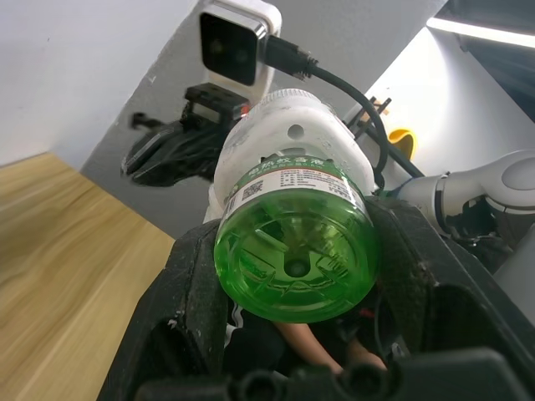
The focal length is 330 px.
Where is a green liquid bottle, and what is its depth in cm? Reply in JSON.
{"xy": [296, 250], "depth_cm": 8.3}
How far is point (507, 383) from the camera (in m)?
0.05
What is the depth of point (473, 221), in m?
0.29
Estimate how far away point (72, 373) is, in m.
0.29
